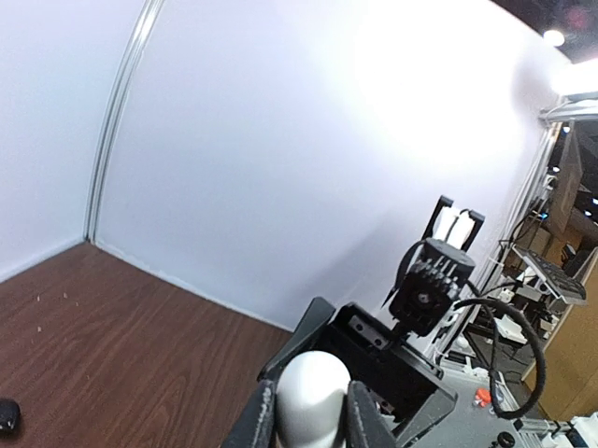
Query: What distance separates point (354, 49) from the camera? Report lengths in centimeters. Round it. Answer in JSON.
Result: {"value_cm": 61}
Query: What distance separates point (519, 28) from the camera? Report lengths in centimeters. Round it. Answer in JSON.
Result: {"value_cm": 54}
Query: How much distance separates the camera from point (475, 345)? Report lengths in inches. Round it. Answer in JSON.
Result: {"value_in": 40}
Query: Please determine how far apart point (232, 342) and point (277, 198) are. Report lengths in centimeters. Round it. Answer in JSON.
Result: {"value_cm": 33}
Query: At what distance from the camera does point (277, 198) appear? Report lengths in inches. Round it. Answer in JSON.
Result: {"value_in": 27}
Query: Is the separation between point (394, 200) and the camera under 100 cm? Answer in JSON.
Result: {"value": true}
